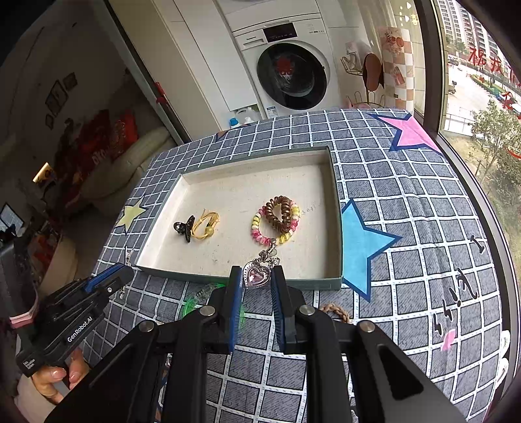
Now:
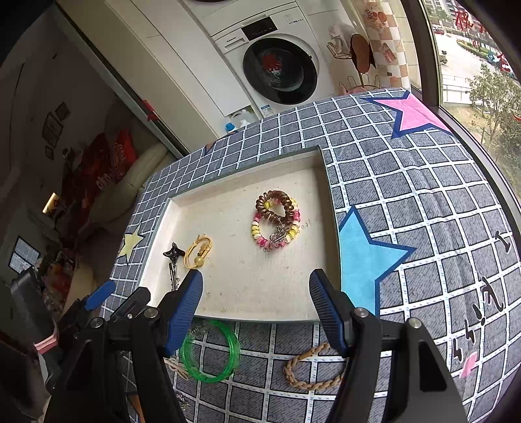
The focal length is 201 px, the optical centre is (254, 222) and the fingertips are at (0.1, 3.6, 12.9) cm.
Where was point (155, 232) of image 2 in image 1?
[163, 204]
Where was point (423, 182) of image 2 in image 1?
[412, 188]
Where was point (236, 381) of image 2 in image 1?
[238, 344]
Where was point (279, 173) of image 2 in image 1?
[289, 165]
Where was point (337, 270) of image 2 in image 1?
[338, 244]
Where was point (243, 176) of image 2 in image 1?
[254, 163]
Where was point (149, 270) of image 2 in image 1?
[154, 239]
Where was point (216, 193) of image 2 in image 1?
[226, 175]
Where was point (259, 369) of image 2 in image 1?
[262, 331]
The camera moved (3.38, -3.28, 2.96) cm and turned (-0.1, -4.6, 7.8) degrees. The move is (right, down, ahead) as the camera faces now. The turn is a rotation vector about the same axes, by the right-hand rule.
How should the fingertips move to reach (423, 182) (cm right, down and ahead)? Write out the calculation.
In image 1: (412, 188)
Lens distortion: too large to triangulate
Depth by eye ≈ 17.0 cm
Right of the camera ≈ 19.9 cm
Down from the camera ≈ -4.7 cm
Offset = (right, down, depth) - fingertips = (19.9, -4.7, 17.0) - (0.1, 3.6, 12.9) = (19.8, -8.3, 4.1) cm
Would closing now pinch that exact spot? no
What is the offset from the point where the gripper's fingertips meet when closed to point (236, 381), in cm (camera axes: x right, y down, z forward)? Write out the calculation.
In image 1: (238, 344)
Lens distortion: too large to triangulate
Depth by eye ≈ 15.8 cm
Right of the camera ≈ -1.9 cm
Down from the camera ≈ 16.5 cm
Offset = (right, down, depth) - fingertips = (-1.9, 16.5, 15.8) - (0.1, 3.6, 12.9) = (-2.0, 12.9, 2.9) cm
Would closing now pinch that exact spot? no
